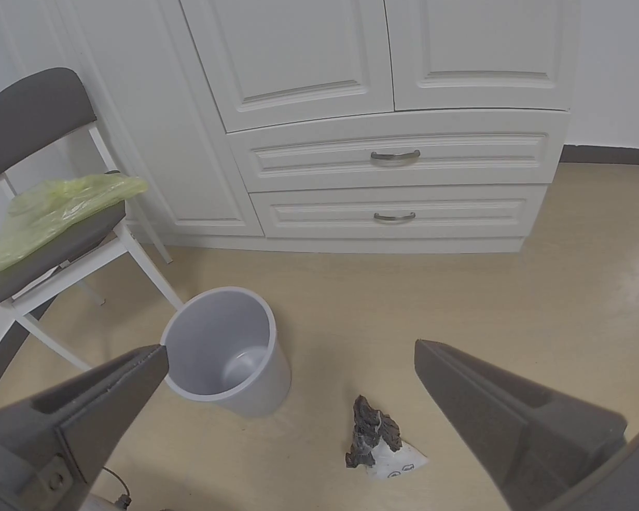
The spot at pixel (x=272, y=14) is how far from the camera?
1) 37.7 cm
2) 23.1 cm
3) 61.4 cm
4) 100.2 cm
1
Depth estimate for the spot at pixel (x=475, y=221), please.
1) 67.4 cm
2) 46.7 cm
1
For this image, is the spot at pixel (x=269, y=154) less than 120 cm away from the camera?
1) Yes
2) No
1
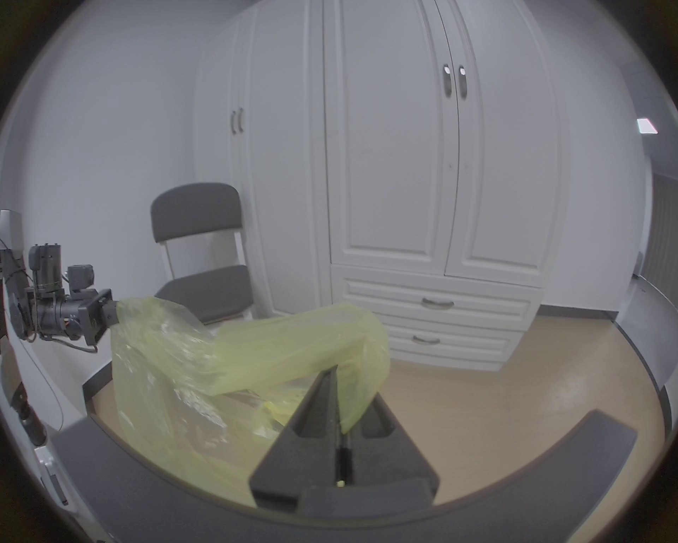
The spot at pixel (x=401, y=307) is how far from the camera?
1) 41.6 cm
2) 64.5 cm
2
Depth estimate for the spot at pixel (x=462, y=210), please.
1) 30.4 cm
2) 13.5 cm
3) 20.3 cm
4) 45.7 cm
4
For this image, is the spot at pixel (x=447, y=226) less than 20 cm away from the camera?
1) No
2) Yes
1
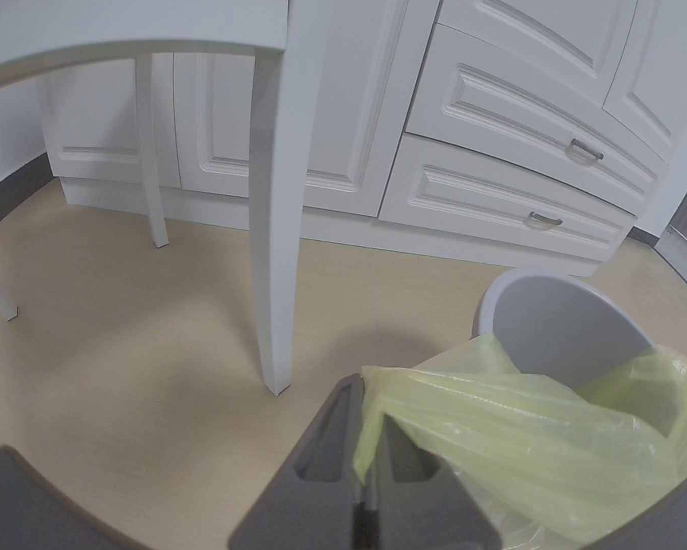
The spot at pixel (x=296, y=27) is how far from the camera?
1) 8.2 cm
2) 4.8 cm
1
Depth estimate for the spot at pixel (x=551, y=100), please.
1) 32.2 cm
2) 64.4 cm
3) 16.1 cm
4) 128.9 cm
1
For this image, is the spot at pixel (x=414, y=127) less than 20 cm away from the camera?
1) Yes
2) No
2
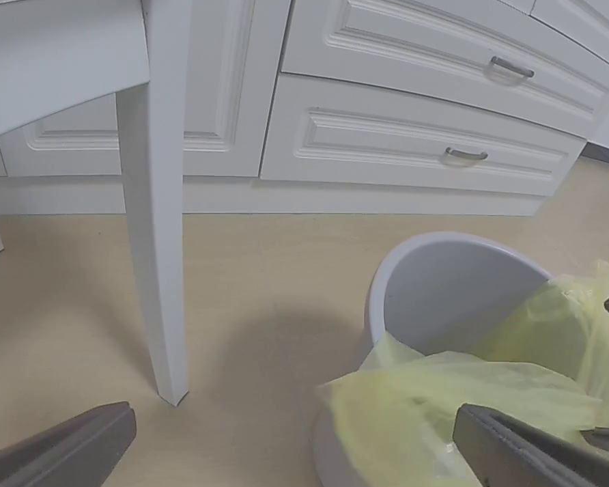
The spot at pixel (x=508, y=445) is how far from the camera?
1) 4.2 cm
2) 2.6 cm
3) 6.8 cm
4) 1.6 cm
3
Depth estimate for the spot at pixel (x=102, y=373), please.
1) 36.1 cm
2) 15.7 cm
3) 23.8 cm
1
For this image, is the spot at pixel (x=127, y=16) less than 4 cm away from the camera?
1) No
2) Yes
1
